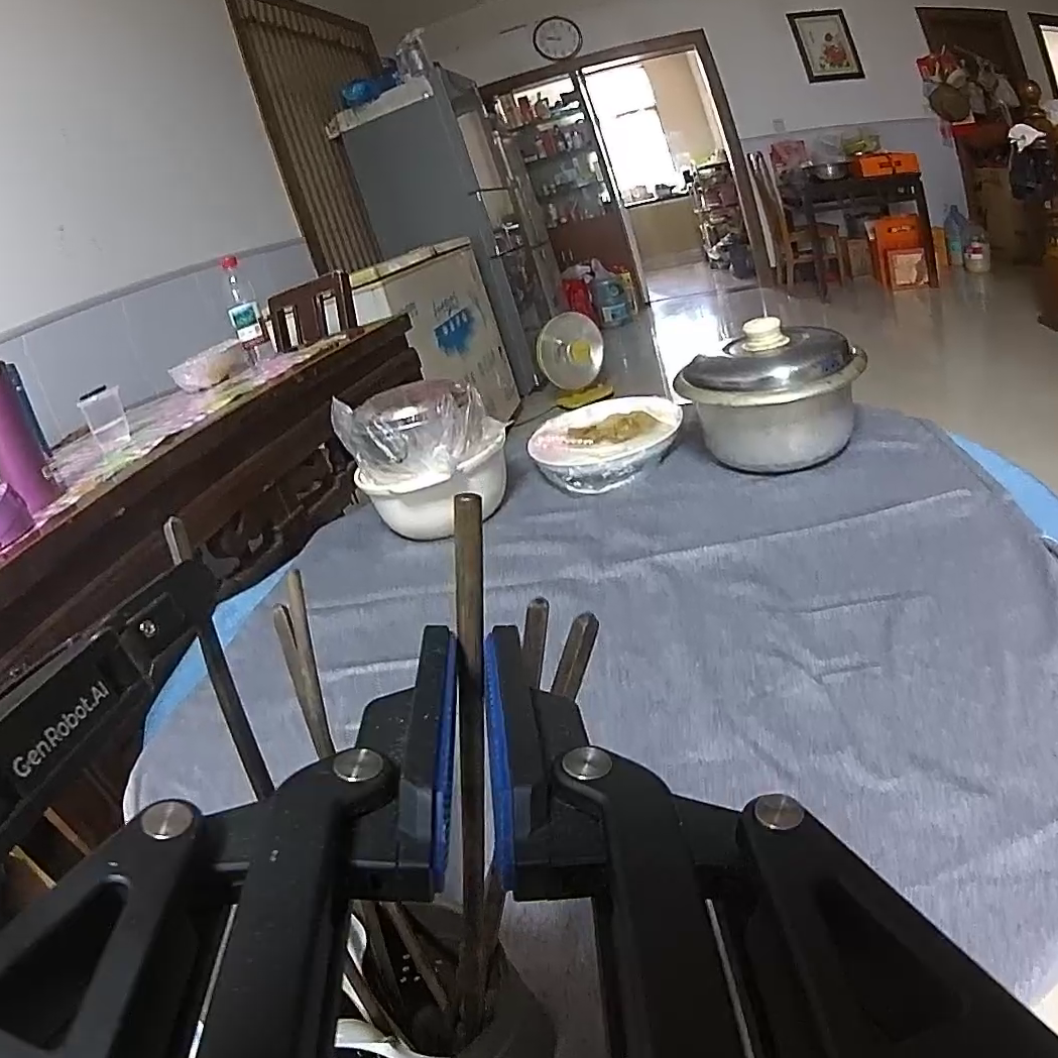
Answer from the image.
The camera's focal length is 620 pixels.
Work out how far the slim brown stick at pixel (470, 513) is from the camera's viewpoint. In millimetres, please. Approx. 119 millimetres.
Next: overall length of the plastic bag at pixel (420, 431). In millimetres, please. Approx. 169 millimetres.
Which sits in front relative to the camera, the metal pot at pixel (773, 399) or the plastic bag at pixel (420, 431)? The metal pot.
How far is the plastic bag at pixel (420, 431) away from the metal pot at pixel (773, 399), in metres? Approx. 0.36 metres.
